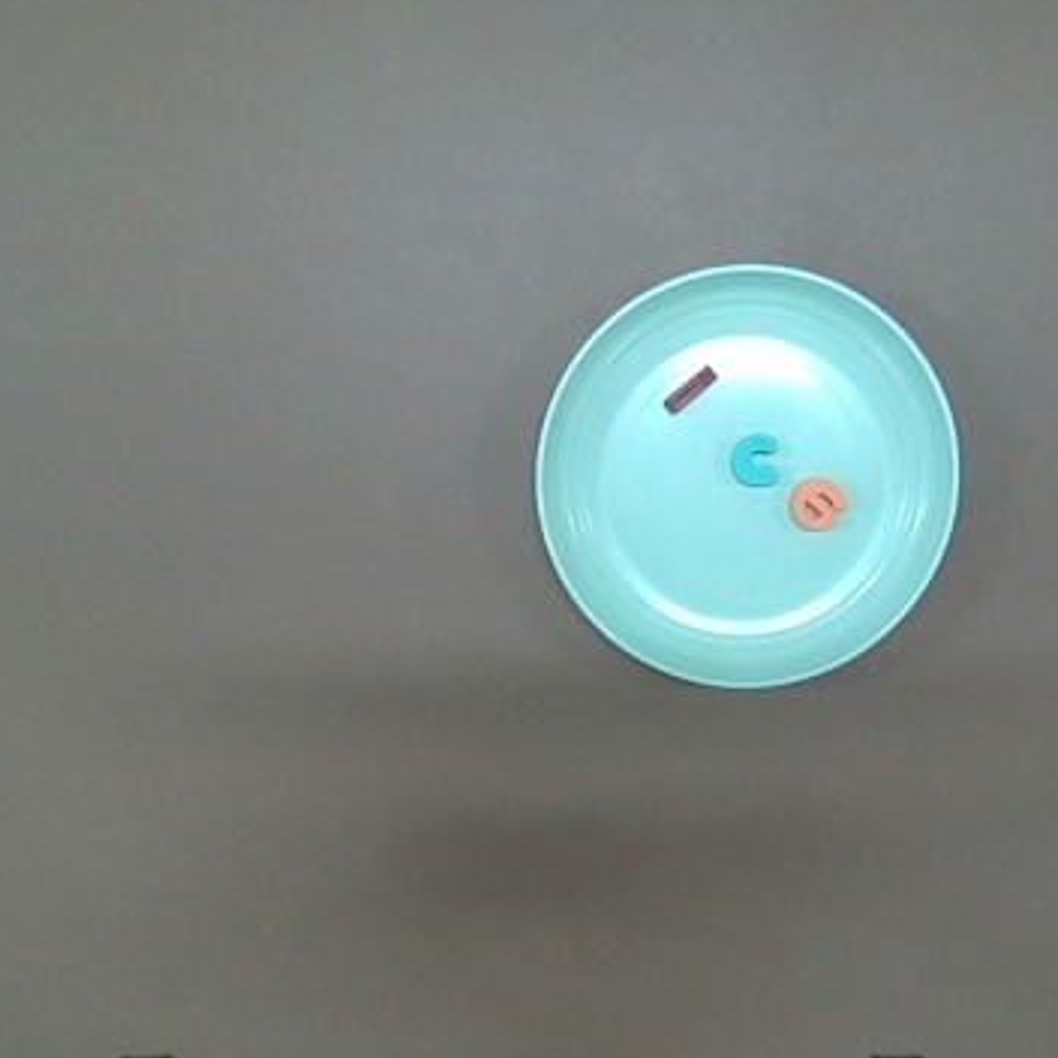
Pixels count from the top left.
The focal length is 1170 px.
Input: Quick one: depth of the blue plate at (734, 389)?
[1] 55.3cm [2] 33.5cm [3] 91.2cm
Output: [1]
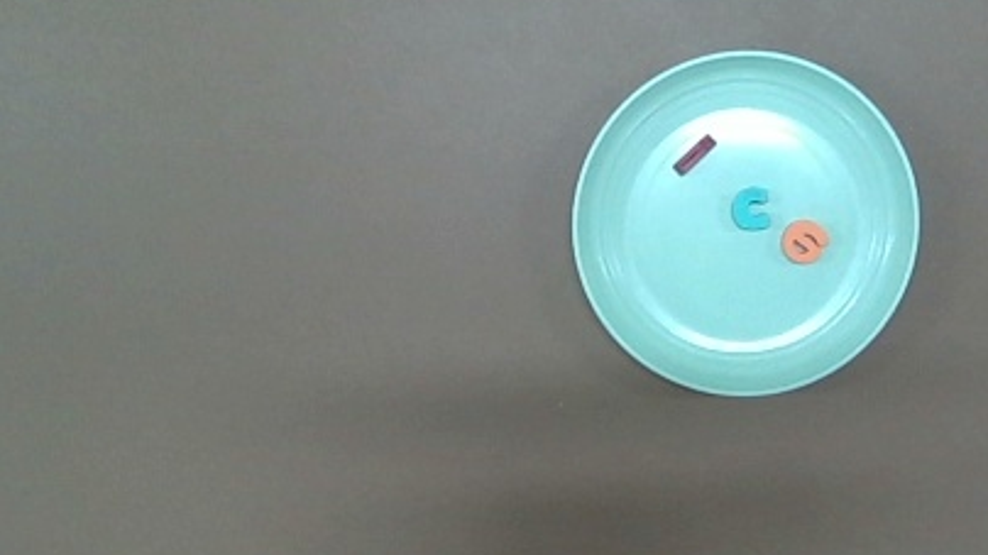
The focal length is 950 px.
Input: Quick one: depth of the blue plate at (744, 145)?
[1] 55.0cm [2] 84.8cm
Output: [1]
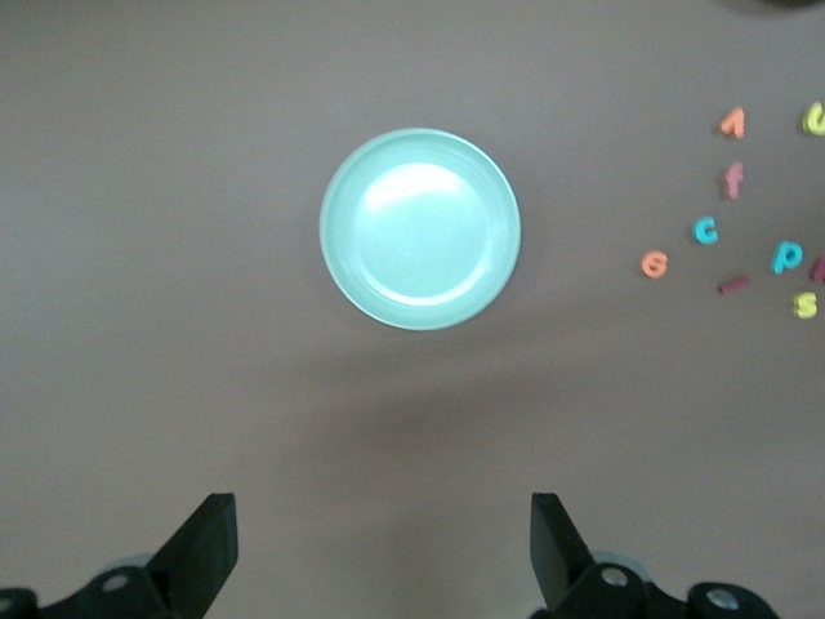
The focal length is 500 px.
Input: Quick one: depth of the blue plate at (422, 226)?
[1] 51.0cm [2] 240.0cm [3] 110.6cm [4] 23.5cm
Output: [1]
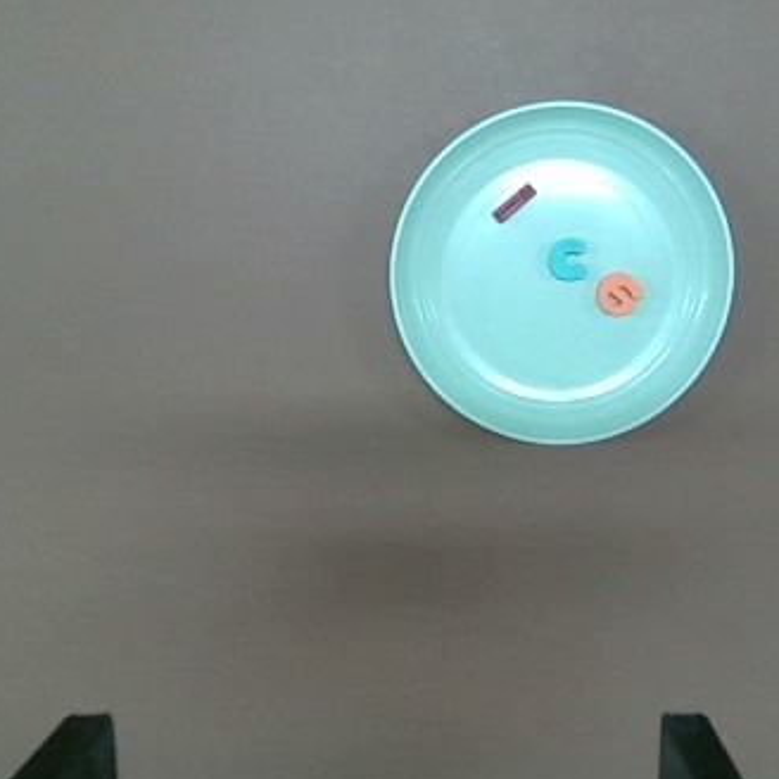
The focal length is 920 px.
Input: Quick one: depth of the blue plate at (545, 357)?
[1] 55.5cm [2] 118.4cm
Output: [1]
